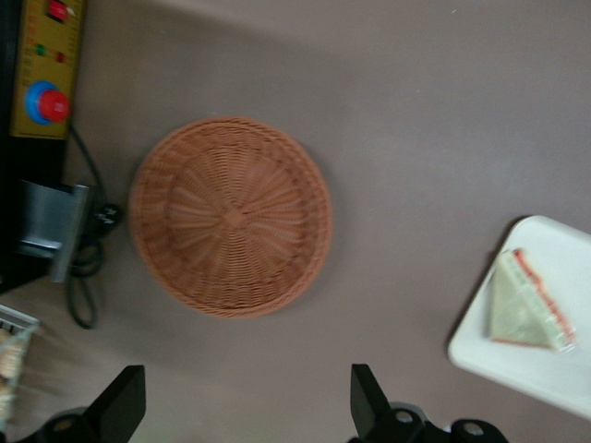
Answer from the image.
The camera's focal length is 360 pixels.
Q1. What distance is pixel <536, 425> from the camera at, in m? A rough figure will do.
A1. approx. 0.60 meters

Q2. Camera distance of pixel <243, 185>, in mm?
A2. approx. 544 millimeters

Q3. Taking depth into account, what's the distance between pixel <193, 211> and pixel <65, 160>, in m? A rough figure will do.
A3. approx. 0.23 meters

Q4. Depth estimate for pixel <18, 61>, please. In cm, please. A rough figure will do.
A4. approx. 43 centimeters

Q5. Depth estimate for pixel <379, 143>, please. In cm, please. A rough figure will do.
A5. approx. 53 centimeters

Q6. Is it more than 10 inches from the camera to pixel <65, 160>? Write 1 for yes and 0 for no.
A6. 1

